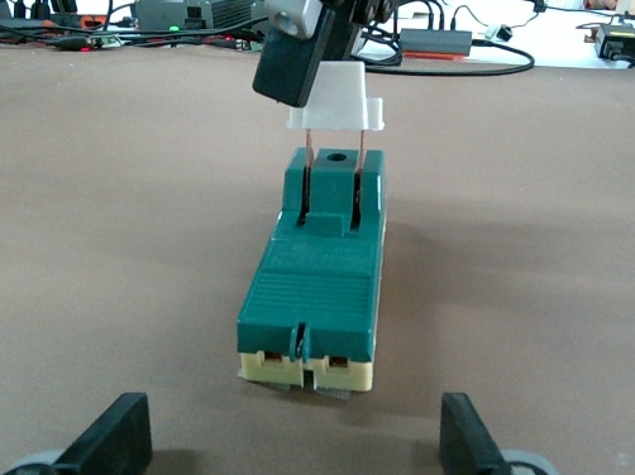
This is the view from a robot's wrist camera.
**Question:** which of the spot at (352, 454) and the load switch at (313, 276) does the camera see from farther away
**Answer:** The load switch at (313, 276).

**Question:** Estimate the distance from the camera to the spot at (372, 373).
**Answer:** About 172mm.

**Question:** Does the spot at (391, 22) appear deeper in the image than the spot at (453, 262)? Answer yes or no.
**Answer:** Yes.

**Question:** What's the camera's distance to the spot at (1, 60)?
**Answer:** About 613mm.

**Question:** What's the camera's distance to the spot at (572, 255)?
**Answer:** About 234mm.

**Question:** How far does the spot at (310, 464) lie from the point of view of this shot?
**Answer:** About 142mm.

